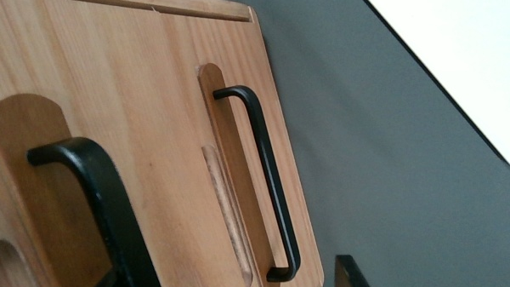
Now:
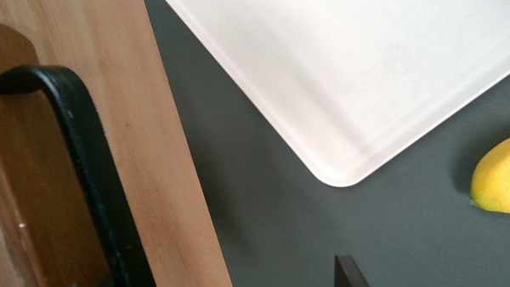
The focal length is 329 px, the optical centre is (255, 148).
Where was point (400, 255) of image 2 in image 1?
out of view
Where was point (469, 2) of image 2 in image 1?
out of view
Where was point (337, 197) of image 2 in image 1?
out of view
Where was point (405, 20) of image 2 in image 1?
out of view
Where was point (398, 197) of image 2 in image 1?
out of view
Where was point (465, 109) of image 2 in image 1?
out of view
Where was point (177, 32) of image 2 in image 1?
out of view
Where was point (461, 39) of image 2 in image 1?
out of view
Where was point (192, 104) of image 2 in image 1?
[338, 74]
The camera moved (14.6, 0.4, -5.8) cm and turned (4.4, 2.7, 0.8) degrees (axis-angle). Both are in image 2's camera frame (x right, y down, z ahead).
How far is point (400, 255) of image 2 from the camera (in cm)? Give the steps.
Match in image 1: out of view, so can't triangulate
Estimated depth ≈ 34.6 cm
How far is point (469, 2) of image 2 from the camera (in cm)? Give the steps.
Match in image 1: out of view, so can't triangulate
Estimated depth ≈ 27.4 cm
